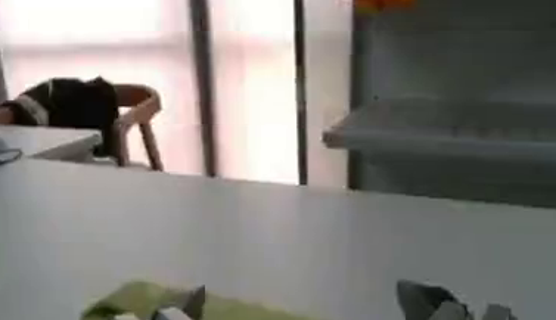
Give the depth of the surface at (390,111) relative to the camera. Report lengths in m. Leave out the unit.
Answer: 1.35
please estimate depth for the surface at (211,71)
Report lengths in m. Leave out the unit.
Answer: 1.99
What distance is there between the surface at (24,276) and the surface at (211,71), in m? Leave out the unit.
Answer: 1.61
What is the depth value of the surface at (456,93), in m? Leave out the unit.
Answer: 1.40
